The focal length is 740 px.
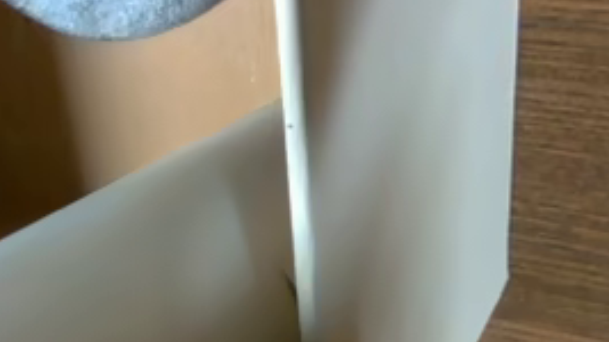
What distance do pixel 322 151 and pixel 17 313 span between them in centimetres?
3.6

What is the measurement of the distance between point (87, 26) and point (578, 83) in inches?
4.43

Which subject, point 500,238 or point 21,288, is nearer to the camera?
point 21,288

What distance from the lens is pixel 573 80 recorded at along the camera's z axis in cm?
16.0

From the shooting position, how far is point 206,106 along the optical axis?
205 mm

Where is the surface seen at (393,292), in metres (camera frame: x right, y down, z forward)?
(0.013, 0.018, 0.108)

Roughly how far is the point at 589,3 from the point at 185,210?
0.334ft

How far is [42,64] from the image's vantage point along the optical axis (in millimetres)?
223

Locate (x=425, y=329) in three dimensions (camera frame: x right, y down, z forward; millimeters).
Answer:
(21, 27, 125)

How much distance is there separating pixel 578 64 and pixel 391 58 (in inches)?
3.12

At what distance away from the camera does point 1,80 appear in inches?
9.05

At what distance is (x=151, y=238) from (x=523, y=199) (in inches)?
4.34

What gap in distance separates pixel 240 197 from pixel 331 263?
0.020m

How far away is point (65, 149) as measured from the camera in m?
0.229

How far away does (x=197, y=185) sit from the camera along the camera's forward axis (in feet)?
0.337

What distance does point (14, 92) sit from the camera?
0.752 ft

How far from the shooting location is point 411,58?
0.103 metres

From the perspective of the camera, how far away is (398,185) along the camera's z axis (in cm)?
10.5

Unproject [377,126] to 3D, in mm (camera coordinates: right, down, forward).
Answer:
(10, -6, 95)

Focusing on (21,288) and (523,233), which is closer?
(21,288)
